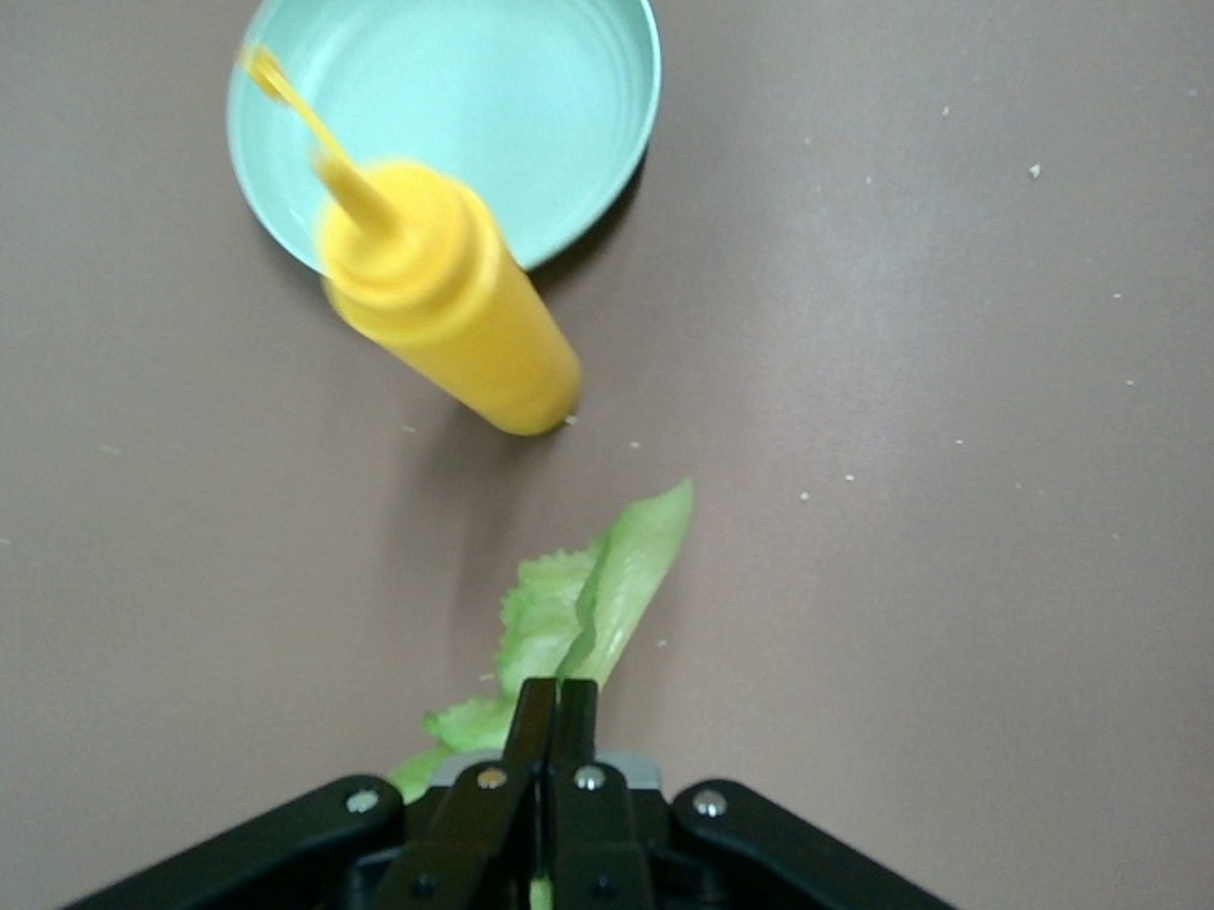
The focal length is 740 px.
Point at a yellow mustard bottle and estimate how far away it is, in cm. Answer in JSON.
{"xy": [448, 306], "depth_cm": 18.8}
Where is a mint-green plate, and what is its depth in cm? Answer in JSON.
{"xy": [494, 114], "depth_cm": 33.7}
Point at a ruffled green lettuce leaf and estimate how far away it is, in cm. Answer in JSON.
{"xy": [607, 598], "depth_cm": 17.4}
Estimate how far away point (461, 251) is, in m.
0.180
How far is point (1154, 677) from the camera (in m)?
0.271
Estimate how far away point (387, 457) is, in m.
0.319
